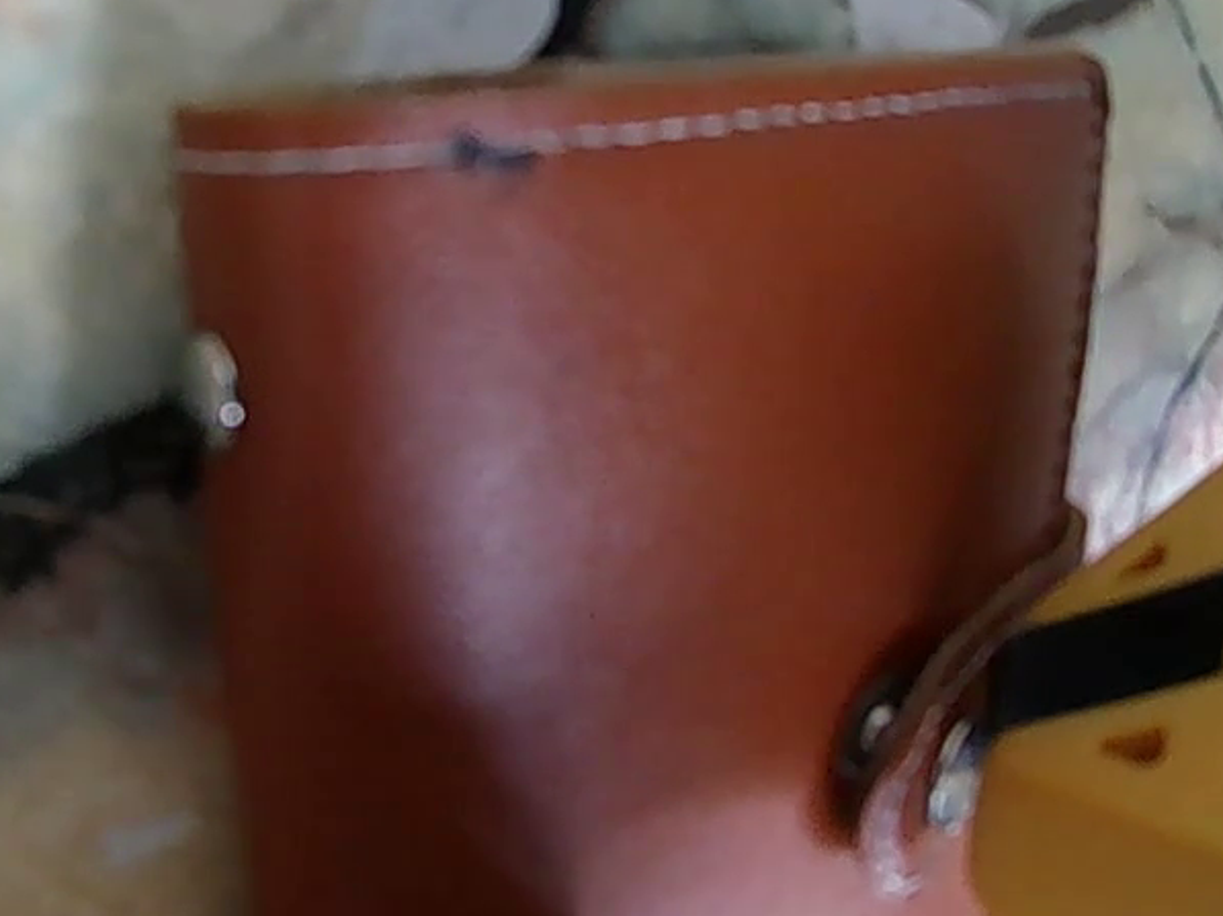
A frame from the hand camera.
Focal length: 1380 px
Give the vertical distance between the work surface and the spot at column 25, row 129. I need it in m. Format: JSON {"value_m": 0.000}
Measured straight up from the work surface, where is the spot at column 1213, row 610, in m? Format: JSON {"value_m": 0.033}
